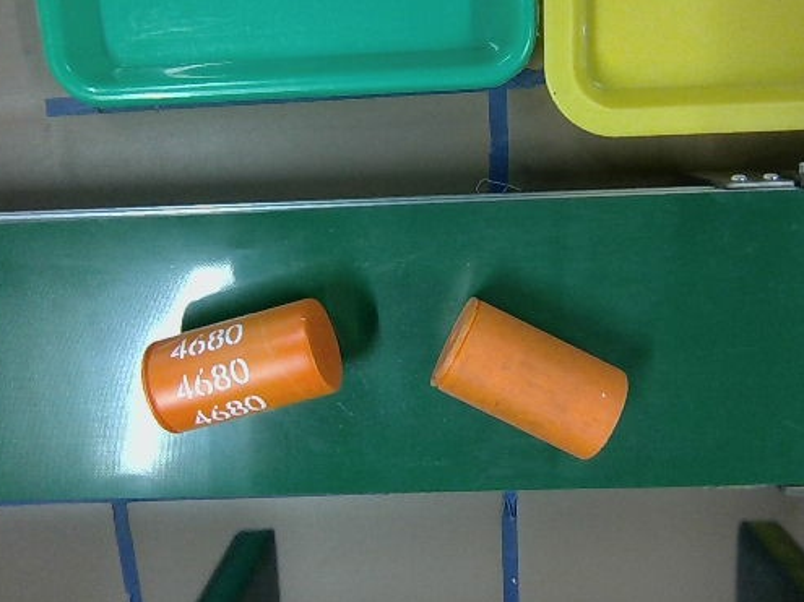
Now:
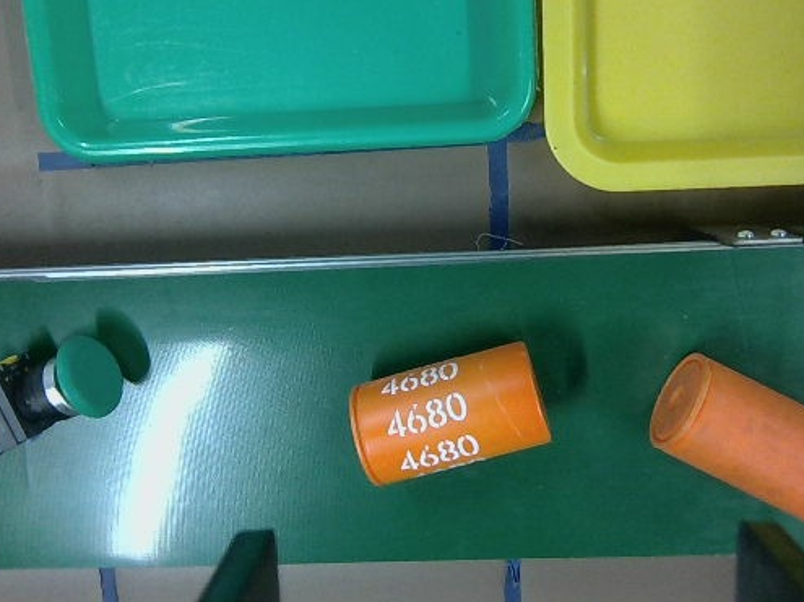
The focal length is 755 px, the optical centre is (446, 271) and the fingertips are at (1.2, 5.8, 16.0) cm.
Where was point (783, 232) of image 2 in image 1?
[775, 176]
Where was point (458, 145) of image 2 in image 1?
[460, 91]
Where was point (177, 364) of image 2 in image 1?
[169, 301]
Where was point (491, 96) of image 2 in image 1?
[492, 42]
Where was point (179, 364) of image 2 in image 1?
[170, 301]
